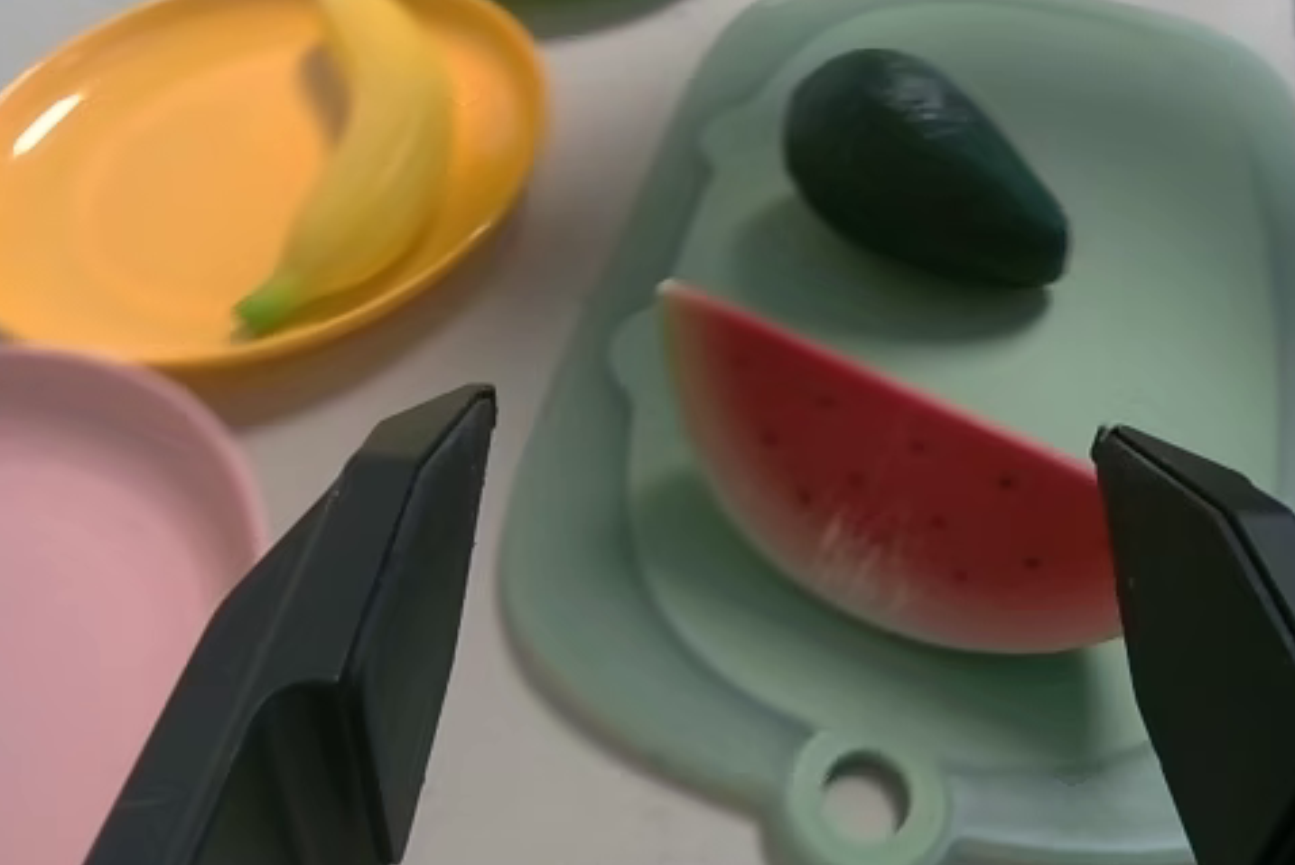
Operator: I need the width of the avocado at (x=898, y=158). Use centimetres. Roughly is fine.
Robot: 5 cm
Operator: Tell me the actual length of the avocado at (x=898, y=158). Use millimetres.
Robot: 88 mm
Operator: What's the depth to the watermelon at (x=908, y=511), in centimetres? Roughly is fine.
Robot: 23 cm
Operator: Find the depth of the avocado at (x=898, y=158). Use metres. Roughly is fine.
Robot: 0.30 m
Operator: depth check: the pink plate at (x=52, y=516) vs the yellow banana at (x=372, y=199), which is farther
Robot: the yellow banana
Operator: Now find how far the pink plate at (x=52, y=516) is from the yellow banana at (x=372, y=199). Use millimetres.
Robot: 124 mm
